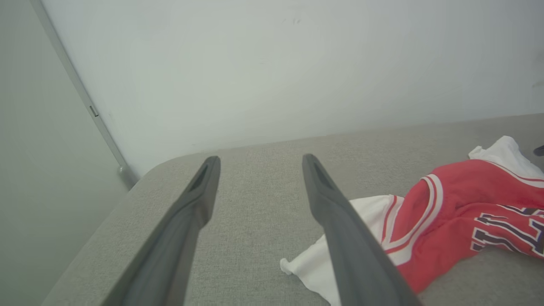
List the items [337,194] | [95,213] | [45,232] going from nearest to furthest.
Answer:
[337,194]
[45,232]
[95,213]

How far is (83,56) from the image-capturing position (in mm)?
568

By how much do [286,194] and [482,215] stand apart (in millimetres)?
229

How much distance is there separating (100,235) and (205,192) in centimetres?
36.7

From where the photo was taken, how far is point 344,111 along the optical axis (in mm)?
638

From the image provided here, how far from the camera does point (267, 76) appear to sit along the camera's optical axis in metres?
0.59

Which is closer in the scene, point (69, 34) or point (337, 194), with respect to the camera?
point (337, 194)

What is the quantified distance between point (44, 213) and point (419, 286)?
737 millimetres

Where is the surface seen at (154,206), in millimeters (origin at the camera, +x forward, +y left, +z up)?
(351, 200, -102)

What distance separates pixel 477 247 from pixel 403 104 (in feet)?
1.72

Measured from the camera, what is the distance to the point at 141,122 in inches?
26.35

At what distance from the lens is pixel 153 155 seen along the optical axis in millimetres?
732

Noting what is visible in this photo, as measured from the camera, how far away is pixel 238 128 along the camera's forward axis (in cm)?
67.5

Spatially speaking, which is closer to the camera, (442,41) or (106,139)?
(442,41)

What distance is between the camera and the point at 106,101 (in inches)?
25.02

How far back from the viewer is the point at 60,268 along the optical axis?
1.576 ft

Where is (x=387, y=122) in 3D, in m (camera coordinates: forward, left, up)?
(0.652, -0.369, 0.078)

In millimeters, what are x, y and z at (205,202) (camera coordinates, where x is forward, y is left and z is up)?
(81, 26, -22)

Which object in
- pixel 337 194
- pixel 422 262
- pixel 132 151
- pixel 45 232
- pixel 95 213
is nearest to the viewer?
pixel 337 194

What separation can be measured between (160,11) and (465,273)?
2.444 ft

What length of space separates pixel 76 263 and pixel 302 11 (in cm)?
66.8

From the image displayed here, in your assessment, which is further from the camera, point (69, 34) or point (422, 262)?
point (69, 34)

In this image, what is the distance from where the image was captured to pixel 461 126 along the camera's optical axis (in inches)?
17.00
